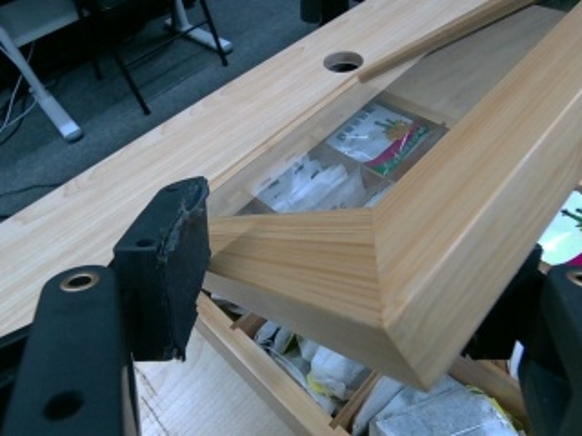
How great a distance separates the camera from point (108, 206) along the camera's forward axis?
0.380 metres

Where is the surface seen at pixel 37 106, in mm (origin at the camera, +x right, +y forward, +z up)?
(-1155, 1766, 510)

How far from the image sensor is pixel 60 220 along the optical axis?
375mm

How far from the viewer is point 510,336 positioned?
87 mm

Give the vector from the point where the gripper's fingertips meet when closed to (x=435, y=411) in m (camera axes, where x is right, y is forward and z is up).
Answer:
(0.064, 0.074, -0.094)

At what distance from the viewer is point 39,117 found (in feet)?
5.612

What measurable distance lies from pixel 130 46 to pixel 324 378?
2.234 meters

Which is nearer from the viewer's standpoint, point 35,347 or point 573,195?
point 35,347

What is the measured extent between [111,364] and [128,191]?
36.3 centimetres

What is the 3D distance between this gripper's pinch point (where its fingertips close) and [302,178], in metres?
0.180

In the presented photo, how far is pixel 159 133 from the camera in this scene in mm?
445

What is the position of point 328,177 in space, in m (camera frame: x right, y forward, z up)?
(0.026, 0.282, 0.029)

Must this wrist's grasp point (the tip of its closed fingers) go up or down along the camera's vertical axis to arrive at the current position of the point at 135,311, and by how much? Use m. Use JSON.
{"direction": "down", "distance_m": 0.024}

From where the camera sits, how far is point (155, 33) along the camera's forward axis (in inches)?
81.88

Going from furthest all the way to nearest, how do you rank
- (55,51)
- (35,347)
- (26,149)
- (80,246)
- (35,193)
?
(55,51)
(26,149)
(35,193)
(80,246)
(35,347)

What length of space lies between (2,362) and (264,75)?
0.474 metres

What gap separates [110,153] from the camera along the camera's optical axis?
150.4 cm

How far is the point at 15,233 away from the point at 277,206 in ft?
0.897

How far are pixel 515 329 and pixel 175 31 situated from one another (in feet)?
7.529

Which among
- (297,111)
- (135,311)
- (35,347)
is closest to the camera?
(35,347)

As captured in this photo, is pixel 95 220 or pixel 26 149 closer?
pixel 95 220

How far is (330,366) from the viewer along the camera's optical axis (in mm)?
204

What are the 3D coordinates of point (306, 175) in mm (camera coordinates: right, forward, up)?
(11, 288, 31)

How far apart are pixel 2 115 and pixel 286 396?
6.824 feet

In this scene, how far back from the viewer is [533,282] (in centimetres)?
8.2

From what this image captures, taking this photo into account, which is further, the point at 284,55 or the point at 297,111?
the point at 284,55

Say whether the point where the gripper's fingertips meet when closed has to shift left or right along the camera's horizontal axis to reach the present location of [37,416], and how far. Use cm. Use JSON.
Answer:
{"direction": "left", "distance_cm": 3.5}
